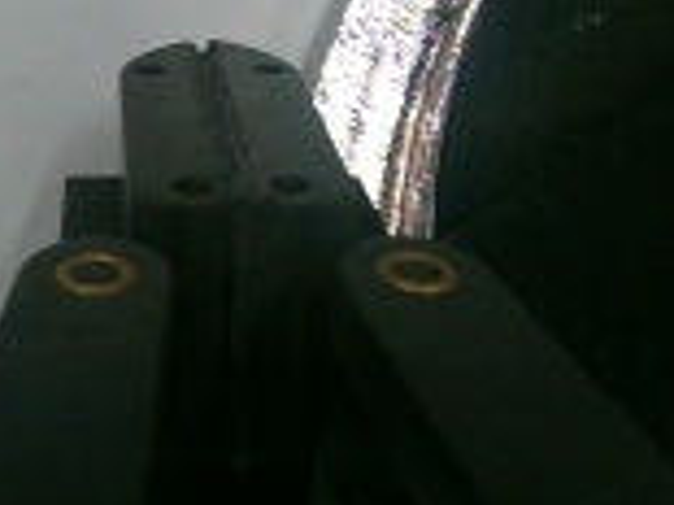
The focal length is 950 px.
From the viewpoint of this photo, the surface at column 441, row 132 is 11.2 centimetres away.
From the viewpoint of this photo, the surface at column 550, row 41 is 12.5 centimetres away.
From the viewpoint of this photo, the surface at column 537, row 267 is 10.6 centimetres away.
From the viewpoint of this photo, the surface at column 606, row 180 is 11.5 centimetres away.
